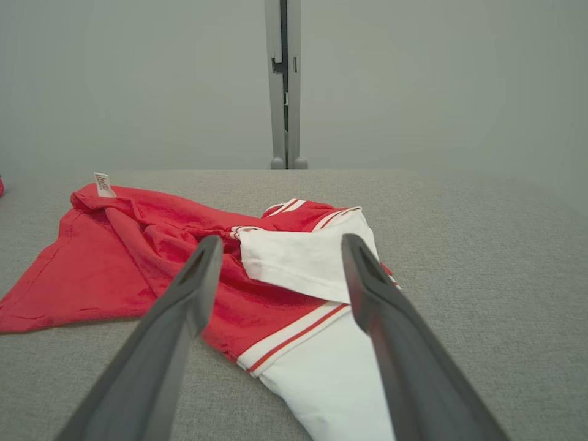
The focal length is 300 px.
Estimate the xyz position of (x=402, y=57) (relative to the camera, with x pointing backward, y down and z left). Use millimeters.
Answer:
(-738, -393, -261)

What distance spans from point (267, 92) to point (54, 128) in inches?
25.99

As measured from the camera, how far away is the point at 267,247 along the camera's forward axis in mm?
257

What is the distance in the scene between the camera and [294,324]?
25.0 centimetres

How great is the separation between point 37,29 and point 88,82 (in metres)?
0.170

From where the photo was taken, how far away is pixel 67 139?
33.88 inches

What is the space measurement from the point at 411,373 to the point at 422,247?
0.303m

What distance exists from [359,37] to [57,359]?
0.819 meters

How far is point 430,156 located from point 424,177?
41.3cm

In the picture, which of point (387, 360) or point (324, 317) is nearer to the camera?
point (387, 360)

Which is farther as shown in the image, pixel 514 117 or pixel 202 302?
pixel 514 117

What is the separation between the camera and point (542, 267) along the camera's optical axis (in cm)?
32.5

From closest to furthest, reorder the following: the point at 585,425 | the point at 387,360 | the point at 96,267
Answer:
the point at 387,360
the point at 585,425
the point at 96,267

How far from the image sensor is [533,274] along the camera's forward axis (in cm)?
31.5

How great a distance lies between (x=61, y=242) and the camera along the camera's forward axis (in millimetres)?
333

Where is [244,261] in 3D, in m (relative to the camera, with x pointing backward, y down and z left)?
(-0.257, 0.036, 0.043)

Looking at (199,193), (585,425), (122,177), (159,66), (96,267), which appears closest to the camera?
(585,425)

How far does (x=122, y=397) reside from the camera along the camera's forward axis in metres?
0.053

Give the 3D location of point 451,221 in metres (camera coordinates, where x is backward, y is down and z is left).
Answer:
(-0.387, 0.001, -0.194)

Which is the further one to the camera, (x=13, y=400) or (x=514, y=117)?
(x=514, y=117)

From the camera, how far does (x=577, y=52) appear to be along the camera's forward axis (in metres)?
0.699

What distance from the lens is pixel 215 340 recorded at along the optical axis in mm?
224

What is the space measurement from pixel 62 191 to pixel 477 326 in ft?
1.919
